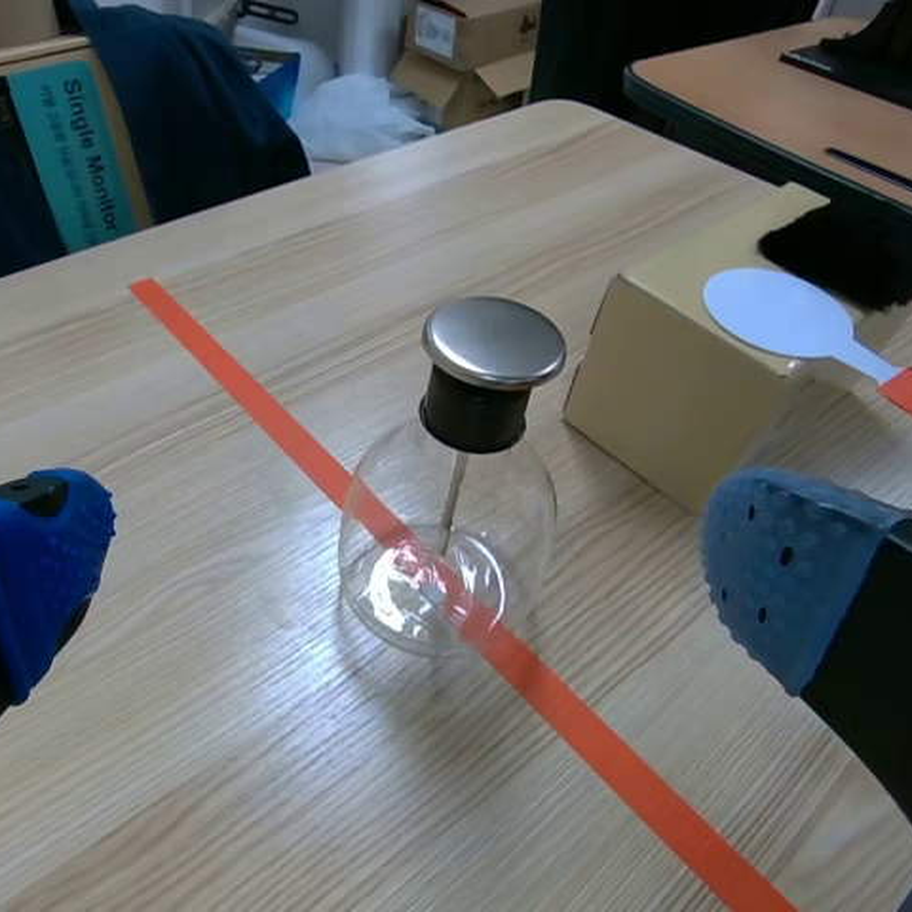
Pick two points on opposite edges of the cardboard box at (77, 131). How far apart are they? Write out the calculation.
Real span ≈ 8.3 cm
Edge pixels: (20, 160), (119, 110)
Apparent span = √((119 - 20)² + (160 - 110)²) = 111 px
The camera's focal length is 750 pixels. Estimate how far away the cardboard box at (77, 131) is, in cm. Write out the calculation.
Depth = focal length · real span / apparent span = 750 · 8.3 / 111 = 56.1 cm
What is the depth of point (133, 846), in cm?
28.4
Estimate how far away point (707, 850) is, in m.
0.291
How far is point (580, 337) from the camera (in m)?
0.504
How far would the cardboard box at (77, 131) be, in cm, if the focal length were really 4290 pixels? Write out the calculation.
Depth = focal length · real span / apparent span = 4290 · 8.3 / 111 = 320.8 cm
